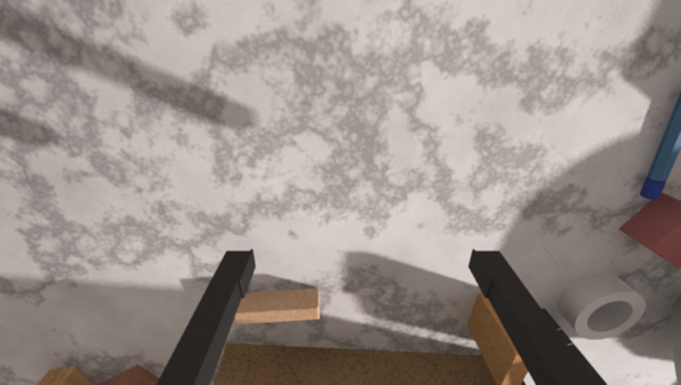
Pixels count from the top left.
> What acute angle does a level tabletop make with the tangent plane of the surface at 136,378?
90 degrees
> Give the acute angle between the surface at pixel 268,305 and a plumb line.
0 degrees
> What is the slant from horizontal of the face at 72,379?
90 degrees
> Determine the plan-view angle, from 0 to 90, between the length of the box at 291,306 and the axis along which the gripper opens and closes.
2 degrees
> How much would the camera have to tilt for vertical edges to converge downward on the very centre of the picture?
27 degrees
